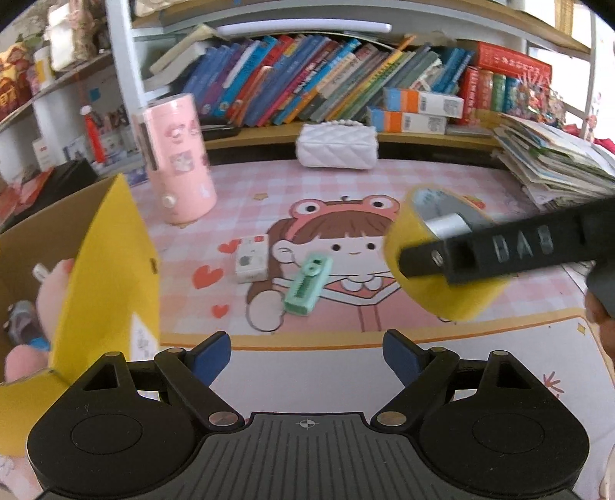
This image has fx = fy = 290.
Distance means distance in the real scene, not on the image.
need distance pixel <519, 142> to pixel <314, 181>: 34.0 centimeters
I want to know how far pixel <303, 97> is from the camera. 48.2 centimeters
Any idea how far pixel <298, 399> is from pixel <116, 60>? 60.2 centimeters
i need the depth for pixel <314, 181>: 40.9 centimeters
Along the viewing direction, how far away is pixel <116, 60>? 33.3 centimeters
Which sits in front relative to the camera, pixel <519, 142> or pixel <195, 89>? pixel <519, 142>
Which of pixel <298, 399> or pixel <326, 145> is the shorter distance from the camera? pixel <298, 399>
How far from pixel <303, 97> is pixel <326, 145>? 17.3 centimeters
